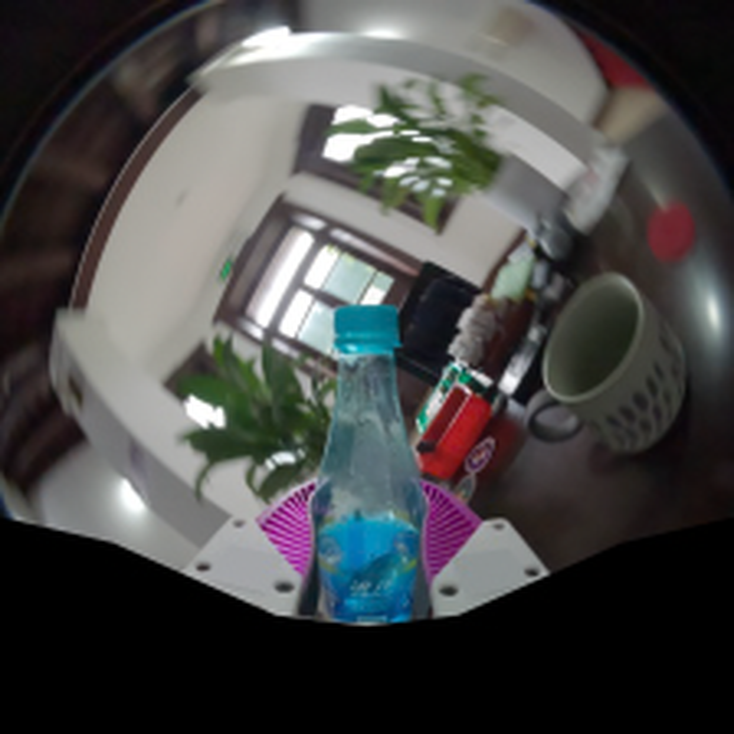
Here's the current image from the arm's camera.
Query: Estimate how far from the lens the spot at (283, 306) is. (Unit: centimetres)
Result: 383.7 centimetres
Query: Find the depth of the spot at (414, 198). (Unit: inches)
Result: 120.7 inches
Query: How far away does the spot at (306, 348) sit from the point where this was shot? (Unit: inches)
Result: 154.5 inches
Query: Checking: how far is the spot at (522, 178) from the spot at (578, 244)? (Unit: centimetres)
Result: 19.1 centimetres
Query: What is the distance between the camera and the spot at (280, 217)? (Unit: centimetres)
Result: 342.6 centimetres
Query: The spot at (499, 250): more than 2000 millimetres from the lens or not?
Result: yep
